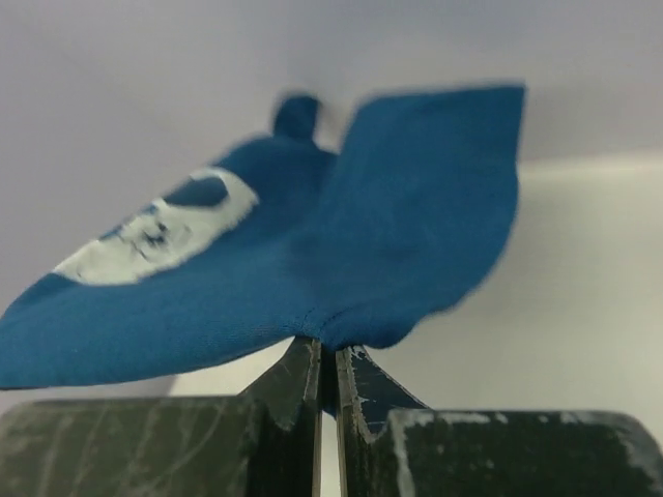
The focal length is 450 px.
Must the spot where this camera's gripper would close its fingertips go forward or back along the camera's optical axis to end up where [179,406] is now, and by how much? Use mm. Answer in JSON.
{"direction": "back", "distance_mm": 114}

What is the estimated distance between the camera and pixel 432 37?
46.8 centimetres

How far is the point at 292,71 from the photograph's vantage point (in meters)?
0.604

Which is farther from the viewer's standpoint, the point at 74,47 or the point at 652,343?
the point at 74,47

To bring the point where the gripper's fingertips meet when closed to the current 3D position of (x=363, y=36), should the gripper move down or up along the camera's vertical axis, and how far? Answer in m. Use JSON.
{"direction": "up", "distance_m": 0.264}

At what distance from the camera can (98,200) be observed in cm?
84.7

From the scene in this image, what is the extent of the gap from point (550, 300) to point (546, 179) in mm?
169

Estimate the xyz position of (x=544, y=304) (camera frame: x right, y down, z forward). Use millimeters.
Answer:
(241, 64, 503)

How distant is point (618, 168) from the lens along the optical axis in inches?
20.62

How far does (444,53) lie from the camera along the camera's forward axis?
0.481 meters

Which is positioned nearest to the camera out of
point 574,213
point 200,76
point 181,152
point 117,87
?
point 574,213

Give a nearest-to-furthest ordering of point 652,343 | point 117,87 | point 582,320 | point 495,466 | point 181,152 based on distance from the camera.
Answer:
point 495,466 → point 652,343 → point 582,320 → point 117,87 → point 181,152

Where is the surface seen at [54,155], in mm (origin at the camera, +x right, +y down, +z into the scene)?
(-489, -163, 794)

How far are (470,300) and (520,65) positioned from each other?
0.905 feet

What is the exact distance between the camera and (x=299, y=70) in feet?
1.956

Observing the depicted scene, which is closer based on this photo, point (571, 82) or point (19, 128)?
point (571, 82)

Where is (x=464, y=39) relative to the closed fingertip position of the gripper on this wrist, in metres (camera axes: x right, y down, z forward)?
(0.135, -0.240, 0.308)

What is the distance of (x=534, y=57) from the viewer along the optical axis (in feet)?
1.459

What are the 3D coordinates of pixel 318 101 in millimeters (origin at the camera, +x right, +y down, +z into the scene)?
(-18, -209, 645)

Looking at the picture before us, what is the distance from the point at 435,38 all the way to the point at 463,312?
319 mm

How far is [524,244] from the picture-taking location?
55.4 cm

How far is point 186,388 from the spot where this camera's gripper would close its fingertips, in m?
0.812

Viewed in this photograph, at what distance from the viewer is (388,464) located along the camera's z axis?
0.113 feet

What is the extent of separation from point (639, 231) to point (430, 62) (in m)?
0.291

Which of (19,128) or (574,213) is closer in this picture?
(574,213)

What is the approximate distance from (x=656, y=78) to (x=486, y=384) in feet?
1.151

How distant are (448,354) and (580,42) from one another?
36.0 centimetres
